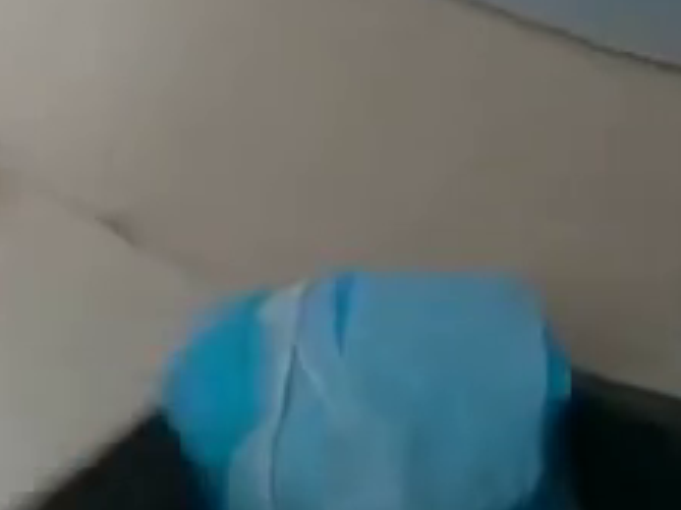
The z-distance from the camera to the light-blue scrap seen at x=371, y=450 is 8.2 centimetres.
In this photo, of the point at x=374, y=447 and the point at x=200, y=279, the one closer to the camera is the point at x=374, y=447.
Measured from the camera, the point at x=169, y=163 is 10.8 centimetres away.
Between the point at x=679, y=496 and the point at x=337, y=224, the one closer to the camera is the point at x=679, y=496.
